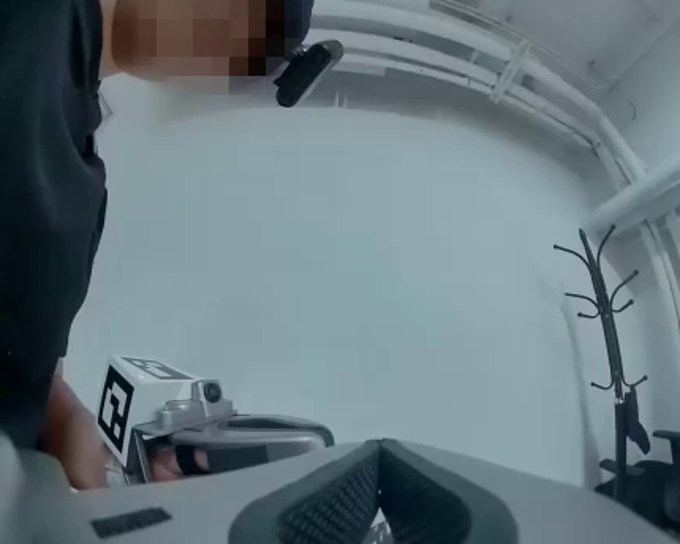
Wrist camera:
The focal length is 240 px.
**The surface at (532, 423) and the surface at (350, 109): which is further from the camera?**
the surface at (350, 109)

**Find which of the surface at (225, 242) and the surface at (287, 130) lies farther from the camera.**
the surface at (287, 130)

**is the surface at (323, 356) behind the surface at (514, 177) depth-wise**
no

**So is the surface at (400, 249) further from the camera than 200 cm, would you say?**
no

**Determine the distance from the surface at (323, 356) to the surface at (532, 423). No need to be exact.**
approx. 93 cm

